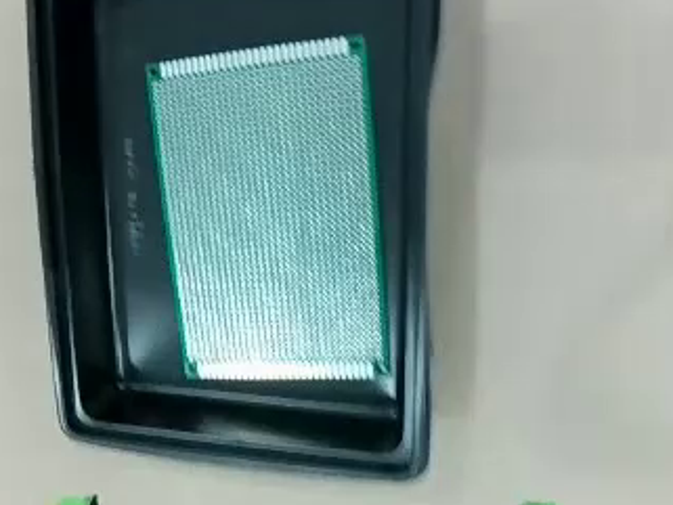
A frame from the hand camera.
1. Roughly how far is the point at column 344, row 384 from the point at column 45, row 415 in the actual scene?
About 14.0 cm apart.
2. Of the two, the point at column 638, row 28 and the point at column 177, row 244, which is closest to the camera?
The nearer one is the point at column 638, row 28.
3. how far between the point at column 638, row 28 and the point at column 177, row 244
The distance is about 17.9 cm.
